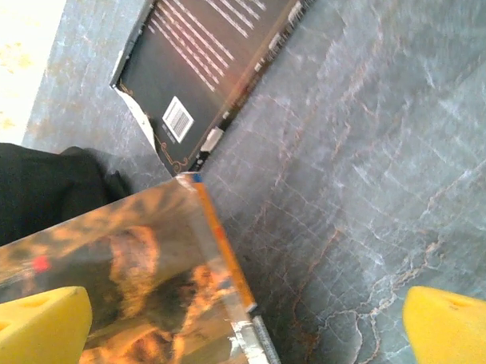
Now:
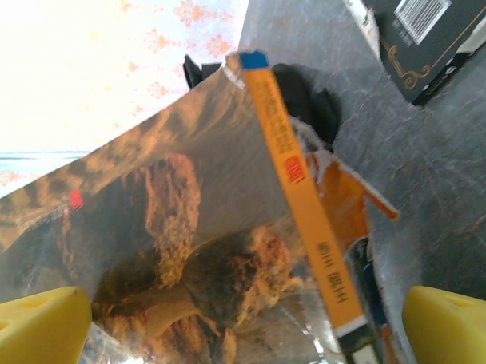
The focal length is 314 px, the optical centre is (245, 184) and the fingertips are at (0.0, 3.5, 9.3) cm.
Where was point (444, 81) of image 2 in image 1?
[198, 168]
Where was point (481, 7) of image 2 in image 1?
[208, 125]
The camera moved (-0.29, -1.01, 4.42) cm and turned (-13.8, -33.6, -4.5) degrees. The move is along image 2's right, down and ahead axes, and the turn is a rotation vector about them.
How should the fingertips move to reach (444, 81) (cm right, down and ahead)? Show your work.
In image 1: (198, 168)
Lens distortion: small
Without the rotation = (198, 168) rotated by (13.8, 33.6, 4.5) degrees = (400, 86)
Parallax in x = 400 - 444 = -44 px
Pixels from centre = 400 - 245 = 155 px
Depth = (focal length × move right - pixels from centre × move ahead) / parallax = (314 × (-0.29) - 155 × 4.42) / (-44) = (-91.06 - 685.1) / (-44) = -776.16 / (-44) = 17.6 cm
Right of the camera ≈ 11.3 cm
Down from the camera ≈ -5.9 cm
From the fingertips = (right, down, depth) - fingertips = (11.3, -5.9, 17.6) - (0.0, 3.5, 9.3) = (11.3, -9.4, 8.3) cm
Would closing now pinch that exact spot? no
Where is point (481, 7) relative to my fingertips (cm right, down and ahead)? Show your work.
In image 1: (208, 125)
Lens distortion: small
Without the rotation = (208, 125) rotated by (13.8, 33.6, 4.5) degrees = (420, 31)
Parallax in x = 420 - 481 = -61 px
Pixels from centre = 420 - 245 = 175 px
Depth = (focal length × move right - pixels from centre × move ahead) / parallax = (314 × (-0.29) - 175 × 4.42) / (-61) = (-91.06 - 773.5) / (-61) = -864.56 / (-61) = 14.2 cm
Right of the camera ≈ 10.8 cm
Down from the camera ≈ -8.1 cm
From the fingertips = (right, down, depth) - fingertips = (10.8, -8.1, 14.2) - (0.0, 3.5, 9.3) = (10.8, -11.6, 4.9) cm
Would closing now pinch that exact spot? no
